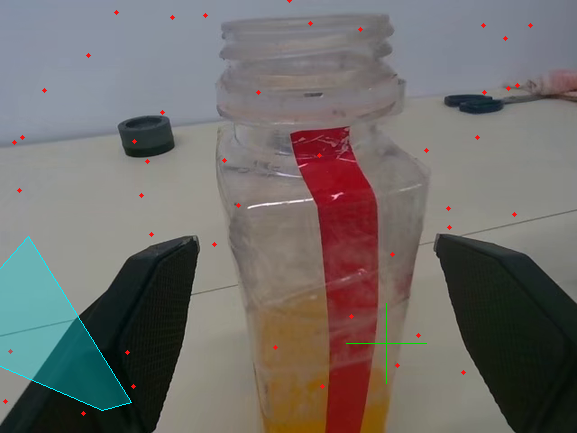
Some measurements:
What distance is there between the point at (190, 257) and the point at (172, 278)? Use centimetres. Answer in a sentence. The point at (172, 278) lies at a distance from the point at (190, 257) of about 1.5 cm.
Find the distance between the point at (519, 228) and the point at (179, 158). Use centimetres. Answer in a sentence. The Euclidean distance from the point at (519, 228) to the point at (179, 158) measures 34.8 cm.
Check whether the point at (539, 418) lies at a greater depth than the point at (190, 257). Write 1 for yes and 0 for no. 0
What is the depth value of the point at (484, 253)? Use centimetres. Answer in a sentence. The scene depth at the point at (484, 253) is 7.9 cm.
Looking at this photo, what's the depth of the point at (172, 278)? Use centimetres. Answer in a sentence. Relative to the camera, the point at (172, 278) sits at a depth of 8.0 cm.
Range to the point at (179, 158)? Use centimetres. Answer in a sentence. In camera coordinates, the point at (179, 158) has a depth of 41.8 cm.
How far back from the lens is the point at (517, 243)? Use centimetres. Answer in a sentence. The distance from the camera to the point at (517, 243) is 24.7 cm.
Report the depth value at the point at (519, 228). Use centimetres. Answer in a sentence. In camera coordinates, the point at (519, 228) has a depth of 26.5 cm.
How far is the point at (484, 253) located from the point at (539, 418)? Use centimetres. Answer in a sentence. Between the point at (484, 253) and the point at (539, 418), the distance is 3.2 cm.
